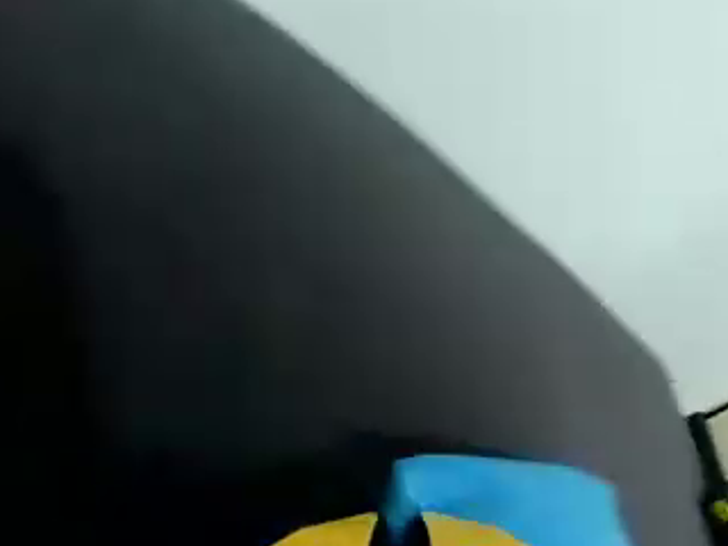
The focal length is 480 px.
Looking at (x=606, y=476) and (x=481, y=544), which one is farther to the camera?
(x=606, y=476)

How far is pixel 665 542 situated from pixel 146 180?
46.5 centimetres

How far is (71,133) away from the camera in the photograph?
0.13 metres

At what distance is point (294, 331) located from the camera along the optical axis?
0.514 ft

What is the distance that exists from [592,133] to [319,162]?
10.73 inches

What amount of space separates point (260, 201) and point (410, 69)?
0.678ft

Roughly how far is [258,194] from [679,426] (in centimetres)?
72.4

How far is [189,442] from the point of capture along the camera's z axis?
108mm

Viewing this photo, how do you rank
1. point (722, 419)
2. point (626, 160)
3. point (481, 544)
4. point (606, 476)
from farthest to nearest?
point (722, 419) → point (626, 160) → point (606, 476) → point (481, 544)

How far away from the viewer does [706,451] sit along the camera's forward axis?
1.01 m

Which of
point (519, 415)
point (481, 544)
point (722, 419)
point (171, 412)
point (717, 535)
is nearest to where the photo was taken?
point (481, 544)

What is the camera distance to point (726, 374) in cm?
86.0

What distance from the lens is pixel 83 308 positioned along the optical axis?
0.10 meters

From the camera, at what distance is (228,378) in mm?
127

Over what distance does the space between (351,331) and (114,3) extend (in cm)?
18.5

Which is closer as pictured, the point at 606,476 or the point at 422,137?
the point at 606,476

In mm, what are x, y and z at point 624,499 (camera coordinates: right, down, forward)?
(192, 167, 291)

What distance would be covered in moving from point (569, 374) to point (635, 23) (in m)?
0.28

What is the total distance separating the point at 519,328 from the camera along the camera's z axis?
0.995 ft

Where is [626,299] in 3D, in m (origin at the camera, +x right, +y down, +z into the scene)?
(0.353, 0.032, 0.580)

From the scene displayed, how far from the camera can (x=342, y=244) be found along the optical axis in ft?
0.68

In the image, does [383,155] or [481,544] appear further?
[383,155]

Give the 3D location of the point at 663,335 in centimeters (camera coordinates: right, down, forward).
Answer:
(48.7, 9.7, 67.3)
